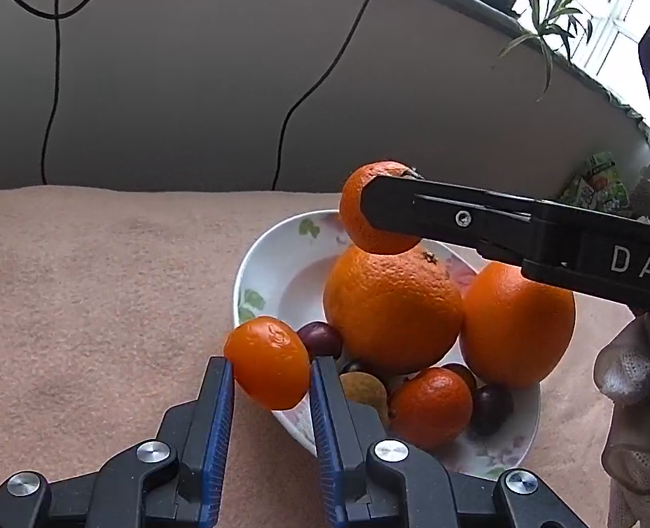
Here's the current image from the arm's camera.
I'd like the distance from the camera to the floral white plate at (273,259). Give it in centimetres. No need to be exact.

The depth is 22 centimetres.

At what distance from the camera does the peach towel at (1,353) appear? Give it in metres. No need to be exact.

Depth: 0.15 metres.

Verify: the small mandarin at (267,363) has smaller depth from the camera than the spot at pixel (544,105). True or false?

True

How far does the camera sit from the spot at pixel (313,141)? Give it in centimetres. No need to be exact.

Maybe 46 centimetres.

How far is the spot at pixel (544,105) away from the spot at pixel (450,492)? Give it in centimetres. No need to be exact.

About 69 centimetres, straight-line.

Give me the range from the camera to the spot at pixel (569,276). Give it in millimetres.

It's roughly 89 millimetres from the lens.

